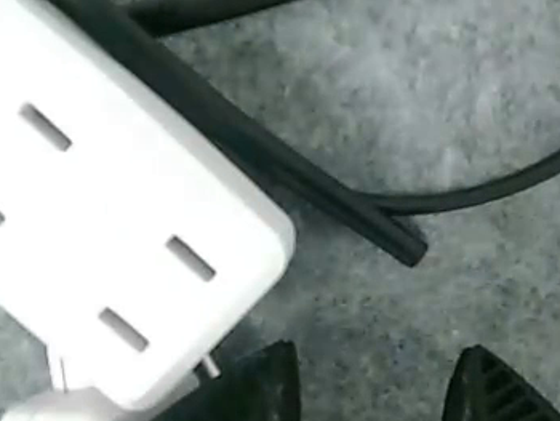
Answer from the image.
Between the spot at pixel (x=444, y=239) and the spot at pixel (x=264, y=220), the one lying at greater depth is the spot at pixel (x=444, y=239).
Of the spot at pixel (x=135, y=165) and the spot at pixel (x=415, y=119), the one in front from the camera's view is the spot at pixel (x=135, y=165).
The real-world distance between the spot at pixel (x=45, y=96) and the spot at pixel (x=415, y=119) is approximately 0.063 m.
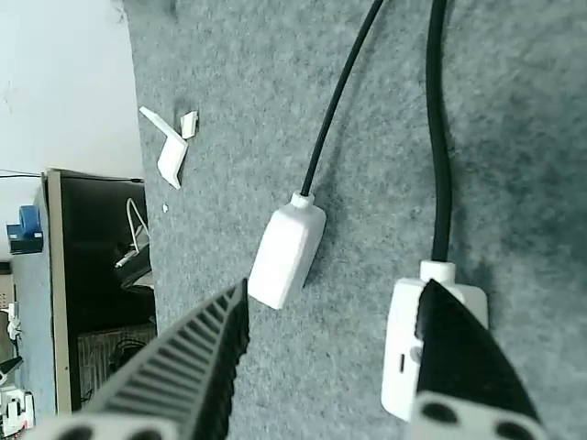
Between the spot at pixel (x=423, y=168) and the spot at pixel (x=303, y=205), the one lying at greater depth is the spot at pixel (x=303, y=205).
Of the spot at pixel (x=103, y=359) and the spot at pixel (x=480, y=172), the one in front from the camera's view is the spot at pixel (x=480, y=172).
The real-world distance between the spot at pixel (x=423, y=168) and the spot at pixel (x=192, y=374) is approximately 0.118 m.
